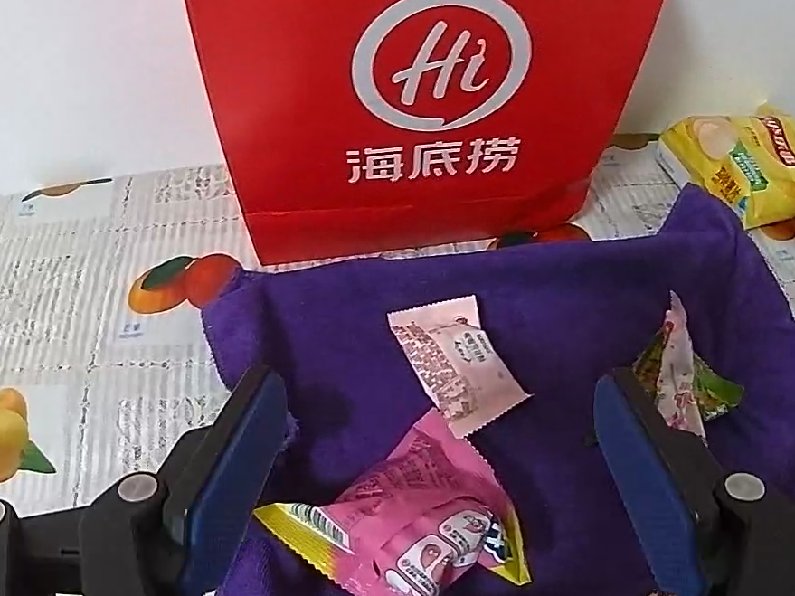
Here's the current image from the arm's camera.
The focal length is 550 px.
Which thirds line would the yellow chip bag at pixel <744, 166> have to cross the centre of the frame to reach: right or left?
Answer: Left.
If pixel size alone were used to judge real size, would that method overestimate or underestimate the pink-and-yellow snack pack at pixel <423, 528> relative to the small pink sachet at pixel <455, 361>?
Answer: Overestimate.
